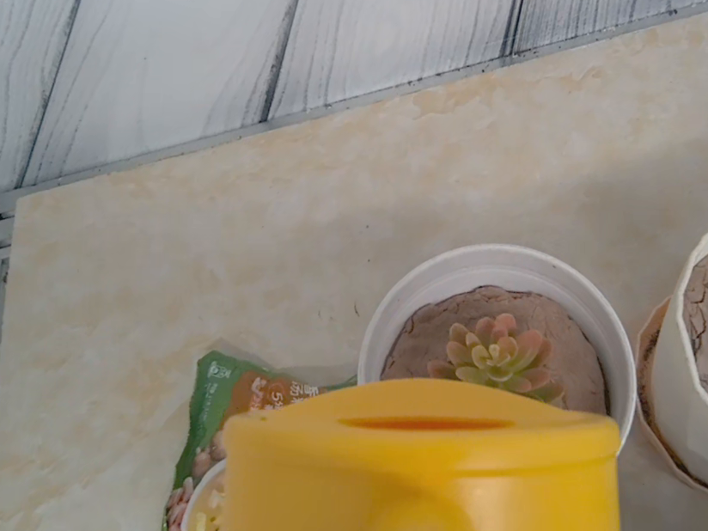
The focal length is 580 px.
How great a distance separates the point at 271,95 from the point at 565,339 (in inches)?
13.23

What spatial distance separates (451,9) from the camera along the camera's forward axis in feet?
1.531

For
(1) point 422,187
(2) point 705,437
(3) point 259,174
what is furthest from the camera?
(3) point 259,174

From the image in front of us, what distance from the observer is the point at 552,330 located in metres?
0.289

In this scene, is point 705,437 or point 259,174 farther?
point 259,174

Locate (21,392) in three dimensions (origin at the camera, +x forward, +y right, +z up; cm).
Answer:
(46.2, -24.8, -9.0)

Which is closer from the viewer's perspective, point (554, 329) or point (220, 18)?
point (554, 329)

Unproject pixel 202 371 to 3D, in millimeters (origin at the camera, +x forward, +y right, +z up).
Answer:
(416, -103, -70)

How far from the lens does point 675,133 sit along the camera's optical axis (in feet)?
1.432

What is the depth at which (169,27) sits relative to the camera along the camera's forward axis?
449 mm

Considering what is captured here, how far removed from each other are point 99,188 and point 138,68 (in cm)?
11.2

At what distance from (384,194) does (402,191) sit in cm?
1.5

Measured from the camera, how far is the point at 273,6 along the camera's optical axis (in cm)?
44.6

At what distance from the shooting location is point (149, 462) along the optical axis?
41.5 centimetres

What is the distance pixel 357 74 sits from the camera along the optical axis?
1.654 feet

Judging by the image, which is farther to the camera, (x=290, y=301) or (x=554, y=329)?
(x=290, y=301)

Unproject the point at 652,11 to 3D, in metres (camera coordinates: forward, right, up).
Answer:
(0.492, 0.269, 0.213)

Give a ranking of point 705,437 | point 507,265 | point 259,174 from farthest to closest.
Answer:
point 259,174
point 507,265
point 705,437

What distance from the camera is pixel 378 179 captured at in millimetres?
476

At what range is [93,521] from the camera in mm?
406

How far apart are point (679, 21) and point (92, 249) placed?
21.15 inches

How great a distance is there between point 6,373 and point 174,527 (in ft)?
0.633

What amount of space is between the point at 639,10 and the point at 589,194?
190 mm
